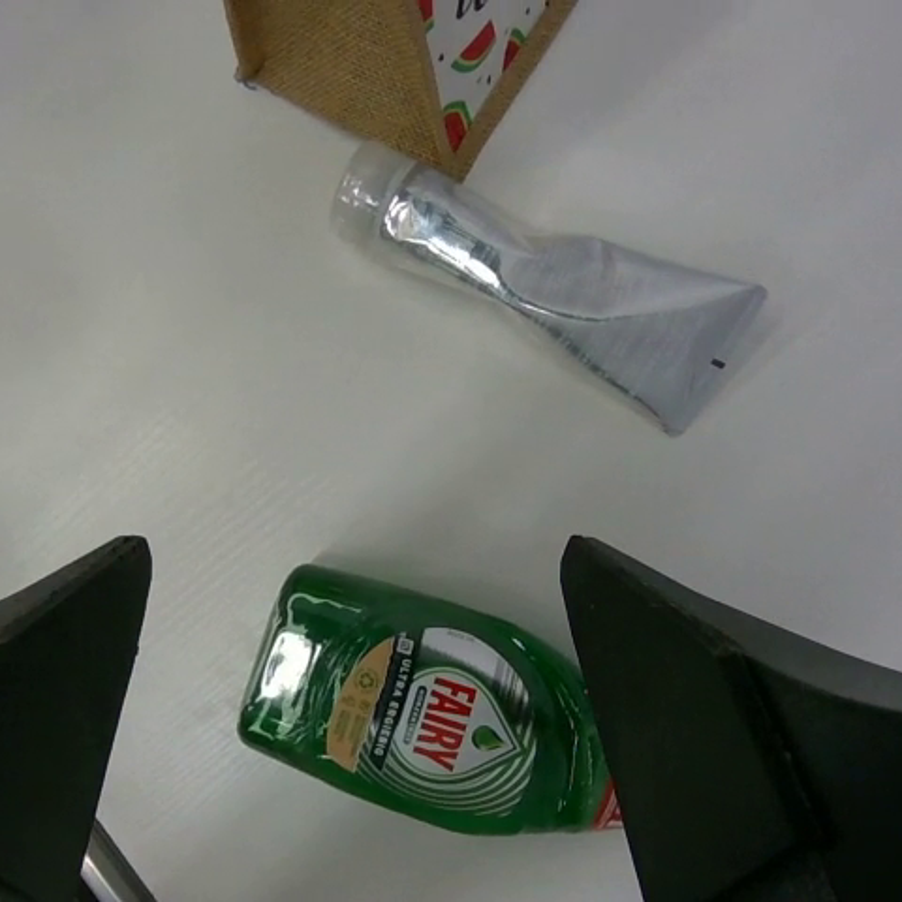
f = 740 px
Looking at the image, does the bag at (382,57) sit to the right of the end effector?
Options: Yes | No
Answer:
Yes
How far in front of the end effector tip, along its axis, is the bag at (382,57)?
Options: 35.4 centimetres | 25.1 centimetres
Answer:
25.1 centimetres
